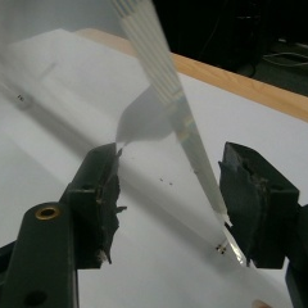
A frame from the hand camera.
The depth at the spot at (72, 228) is 7 cm.
Measured from the camera, the spot at (82, 149) is 29 cm away.
The spot at (82, 149) and the spot at (307, 123) are 25 cm apart.
The range from the camera to the spot at (281, 145) is 29 cm.
The range from the camera to the spot at (266, 46) is 182 cm.
From where the picture was taken, the spot at (279, 154) is about 28 cm away.
The spot at (13, 166) lies at roughly 28 cm from the camera.
The depth of the spot at (307, 123) is 31 cm.
